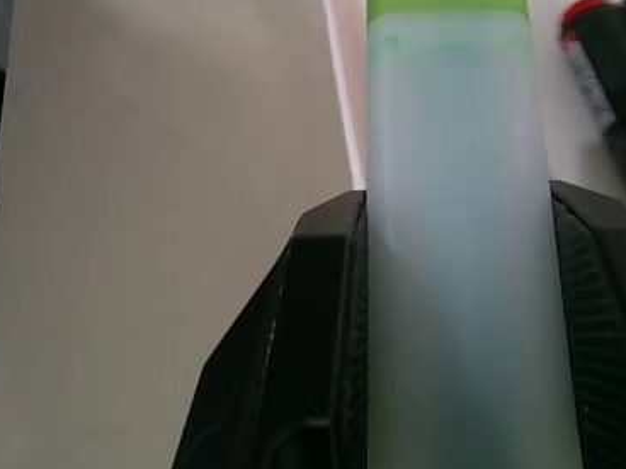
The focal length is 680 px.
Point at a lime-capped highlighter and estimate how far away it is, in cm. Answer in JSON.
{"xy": [473, 434], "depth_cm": 7.7}
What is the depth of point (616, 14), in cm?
18.0
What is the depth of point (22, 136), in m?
0.212
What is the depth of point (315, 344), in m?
0.063
